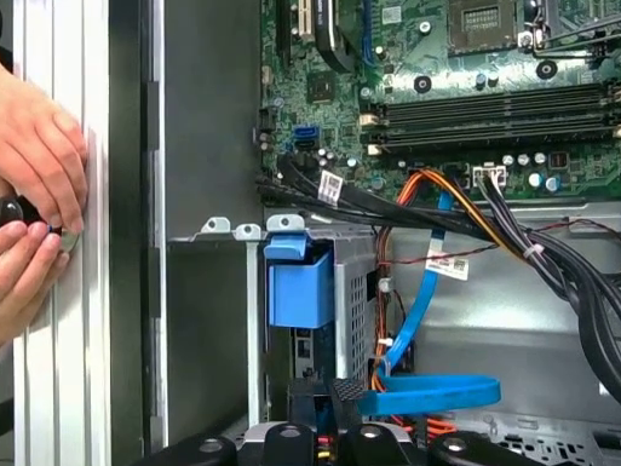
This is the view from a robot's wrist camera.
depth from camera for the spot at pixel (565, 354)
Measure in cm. 31.2 centimeters
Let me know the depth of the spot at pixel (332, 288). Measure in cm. 21.5 centimeters
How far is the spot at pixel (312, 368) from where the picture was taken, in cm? 20.7 centimeters
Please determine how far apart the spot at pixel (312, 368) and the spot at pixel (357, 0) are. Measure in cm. 23.2 centimeters
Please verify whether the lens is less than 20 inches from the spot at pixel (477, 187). Yes
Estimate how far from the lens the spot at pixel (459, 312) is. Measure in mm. 334 millimeters
